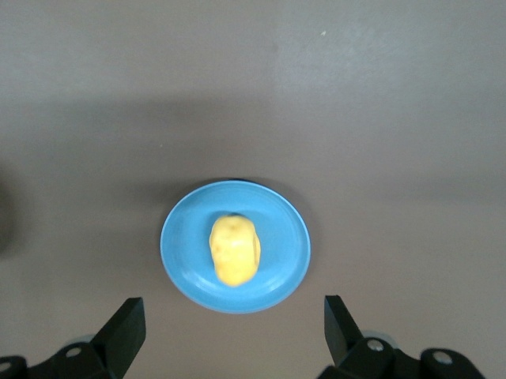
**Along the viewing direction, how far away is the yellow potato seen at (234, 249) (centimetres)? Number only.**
38.0

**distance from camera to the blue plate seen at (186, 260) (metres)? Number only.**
0.438

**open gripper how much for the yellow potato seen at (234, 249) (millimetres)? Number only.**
64

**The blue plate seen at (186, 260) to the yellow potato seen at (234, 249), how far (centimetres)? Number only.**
9.6

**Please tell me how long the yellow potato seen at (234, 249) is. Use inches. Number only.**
3.6

